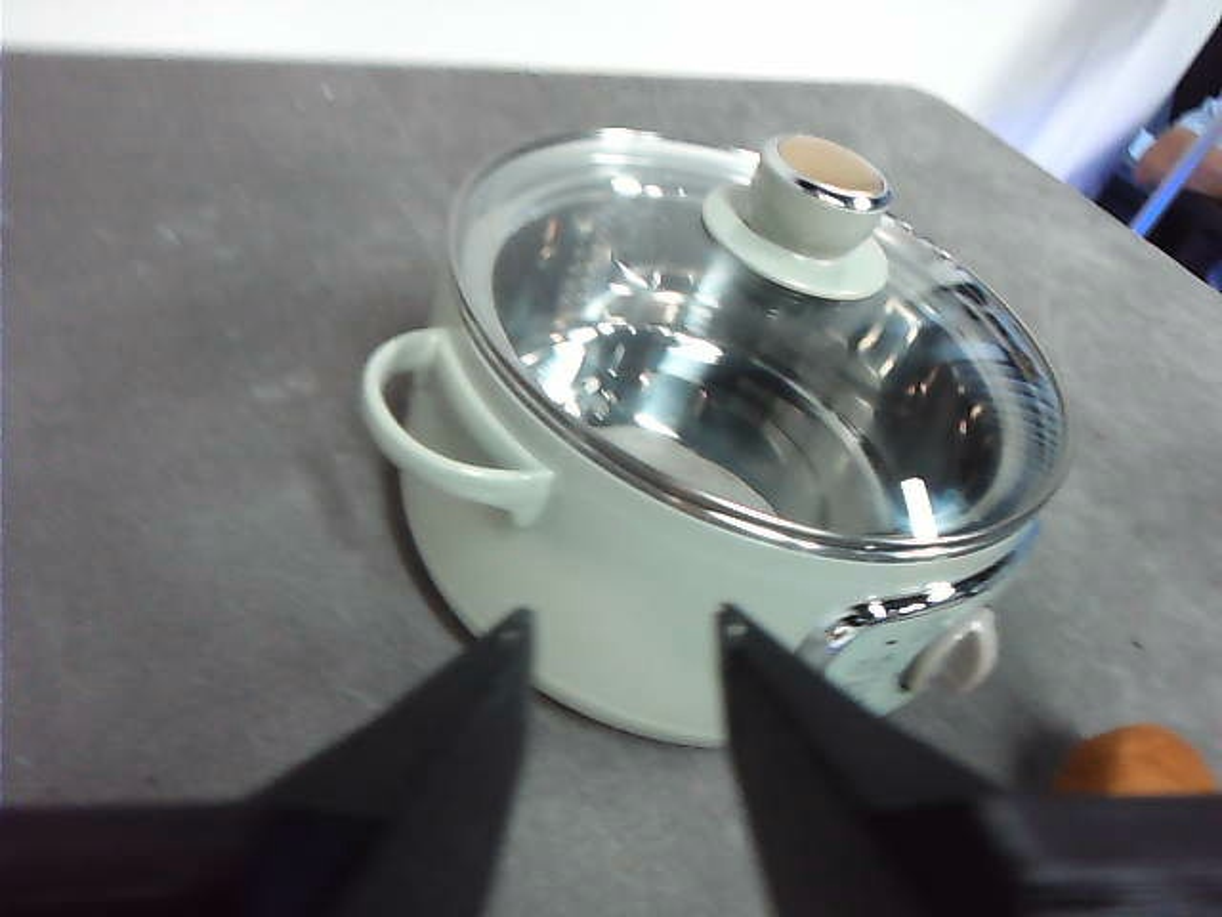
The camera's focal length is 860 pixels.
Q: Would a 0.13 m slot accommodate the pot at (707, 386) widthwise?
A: Nope
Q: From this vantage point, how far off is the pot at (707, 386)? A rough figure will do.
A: 0.45 m
